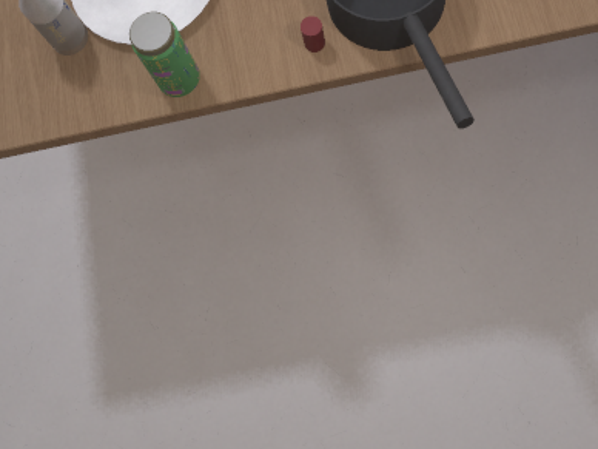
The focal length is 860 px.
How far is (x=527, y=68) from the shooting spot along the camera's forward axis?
1.815m

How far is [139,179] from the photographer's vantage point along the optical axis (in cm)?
185.3

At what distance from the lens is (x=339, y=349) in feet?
5.649

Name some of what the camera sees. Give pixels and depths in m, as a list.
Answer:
- cylinder (313, 34): 1.126 m

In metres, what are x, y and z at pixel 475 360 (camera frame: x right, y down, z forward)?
(0.336, 0.256, 1.689)

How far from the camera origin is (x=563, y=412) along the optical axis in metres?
1.650

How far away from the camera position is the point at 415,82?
1.836 metres

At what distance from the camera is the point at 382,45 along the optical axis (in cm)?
114.8

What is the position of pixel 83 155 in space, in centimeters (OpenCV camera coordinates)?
(-47.6, -15.3, 188.2)

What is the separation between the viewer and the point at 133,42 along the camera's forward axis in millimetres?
1044

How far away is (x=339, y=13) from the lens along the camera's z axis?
110.7cm
